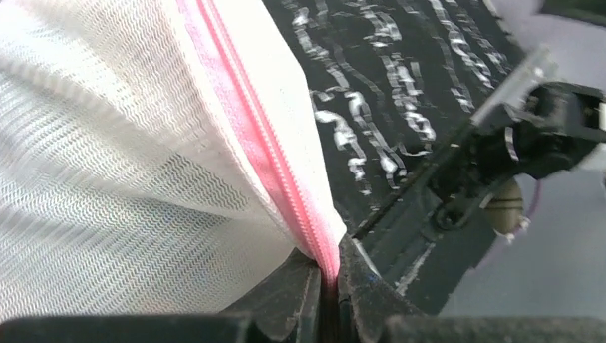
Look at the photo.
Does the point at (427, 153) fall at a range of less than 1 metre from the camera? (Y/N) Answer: Y.
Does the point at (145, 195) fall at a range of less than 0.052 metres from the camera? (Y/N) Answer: N.
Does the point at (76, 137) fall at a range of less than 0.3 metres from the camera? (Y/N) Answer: Y.
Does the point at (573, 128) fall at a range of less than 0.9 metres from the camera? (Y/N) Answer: Y.
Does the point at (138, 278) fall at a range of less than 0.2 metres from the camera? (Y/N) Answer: Y.
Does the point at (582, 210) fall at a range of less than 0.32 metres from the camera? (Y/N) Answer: N.
